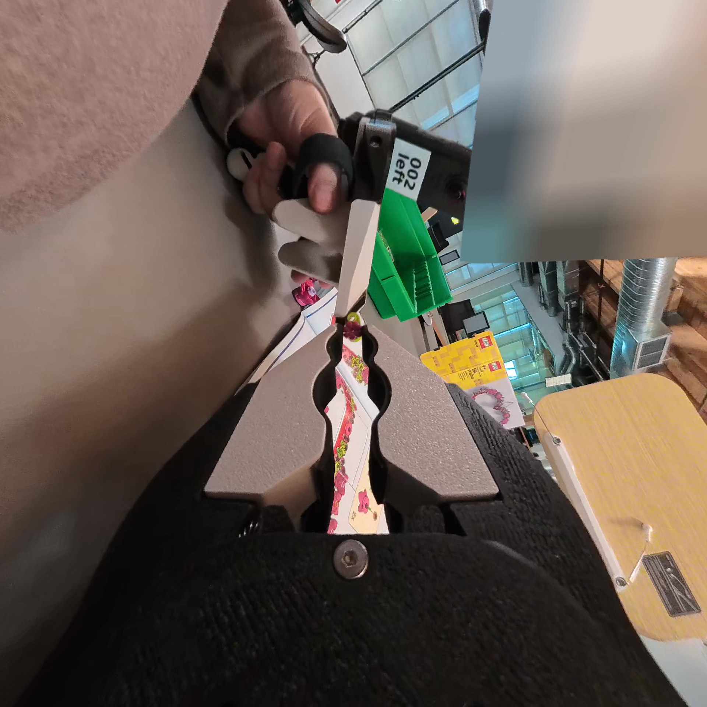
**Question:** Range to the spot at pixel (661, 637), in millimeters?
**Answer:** 393 mm

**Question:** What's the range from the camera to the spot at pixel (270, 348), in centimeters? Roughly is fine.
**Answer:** 18 cm

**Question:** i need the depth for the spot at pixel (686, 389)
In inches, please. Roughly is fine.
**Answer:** 172 in

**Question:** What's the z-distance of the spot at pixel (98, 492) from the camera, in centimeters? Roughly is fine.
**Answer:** 9 cm

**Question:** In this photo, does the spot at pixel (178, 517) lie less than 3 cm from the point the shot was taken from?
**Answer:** No

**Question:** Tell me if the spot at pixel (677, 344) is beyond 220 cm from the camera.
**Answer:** Yes

